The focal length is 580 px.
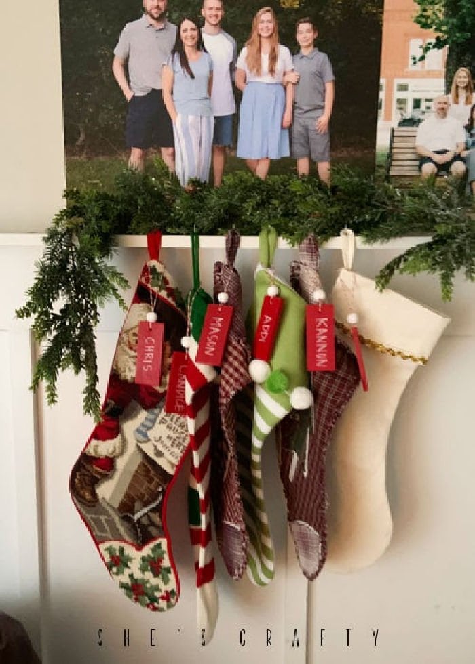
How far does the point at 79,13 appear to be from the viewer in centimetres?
102

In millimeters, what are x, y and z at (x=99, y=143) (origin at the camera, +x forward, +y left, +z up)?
(1053, 249, 341)

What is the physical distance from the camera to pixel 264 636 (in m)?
1.22

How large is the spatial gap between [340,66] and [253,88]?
15cm

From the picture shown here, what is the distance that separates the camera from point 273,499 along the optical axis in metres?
1.16

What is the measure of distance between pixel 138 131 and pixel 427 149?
52 centimetres

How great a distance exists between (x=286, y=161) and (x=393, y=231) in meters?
0.24

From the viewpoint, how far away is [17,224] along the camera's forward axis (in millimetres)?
1103

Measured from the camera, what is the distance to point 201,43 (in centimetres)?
102

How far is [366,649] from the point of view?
1.22 m

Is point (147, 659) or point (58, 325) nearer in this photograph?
point (58, 325)

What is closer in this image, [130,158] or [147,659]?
[130,158]

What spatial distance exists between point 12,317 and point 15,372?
11 centimetres

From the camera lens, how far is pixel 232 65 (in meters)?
1.02

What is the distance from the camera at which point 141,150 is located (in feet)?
3.46

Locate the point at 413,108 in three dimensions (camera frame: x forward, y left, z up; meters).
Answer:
(1.02, -0.31, 0.39)

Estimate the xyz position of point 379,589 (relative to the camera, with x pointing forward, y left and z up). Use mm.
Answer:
(1195, -291, -527)

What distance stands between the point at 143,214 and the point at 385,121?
1.49 feet

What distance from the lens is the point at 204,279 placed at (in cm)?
110

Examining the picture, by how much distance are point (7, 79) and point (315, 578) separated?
1.08 m

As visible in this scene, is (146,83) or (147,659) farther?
(147,659)
